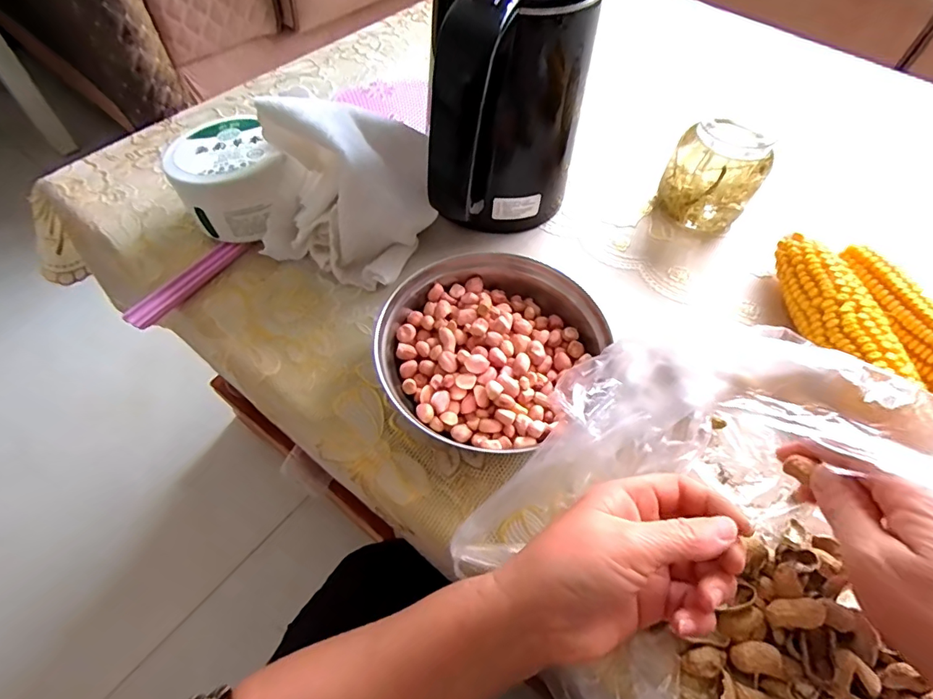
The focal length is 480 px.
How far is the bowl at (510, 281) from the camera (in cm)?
32.0
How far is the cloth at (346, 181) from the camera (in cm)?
35.1
